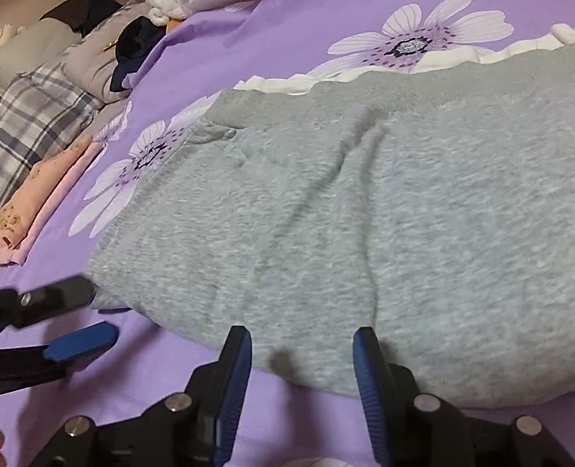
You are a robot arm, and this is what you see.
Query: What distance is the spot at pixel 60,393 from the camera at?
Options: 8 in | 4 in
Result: 8 in
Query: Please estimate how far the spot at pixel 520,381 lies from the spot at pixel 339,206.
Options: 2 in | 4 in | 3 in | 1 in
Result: 4 in
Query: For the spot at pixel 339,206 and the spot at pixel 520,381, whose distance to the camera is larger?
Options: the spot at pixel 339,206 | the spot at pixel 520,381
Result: the spot at pixel 339,206
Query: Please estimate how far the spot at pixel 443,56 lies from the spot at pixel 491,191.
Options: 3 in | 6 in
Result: 6 in
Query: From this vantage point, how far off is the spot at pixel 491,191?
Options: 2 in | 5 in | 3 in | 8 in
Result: 5 in
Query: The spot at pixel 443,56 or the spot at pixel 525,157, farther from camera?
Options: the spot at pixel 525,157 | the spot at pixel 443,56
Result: the spot at pixel 443,56
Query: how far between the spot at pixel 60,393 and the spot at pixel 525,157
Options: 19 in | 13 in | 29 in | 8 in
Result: 13 in
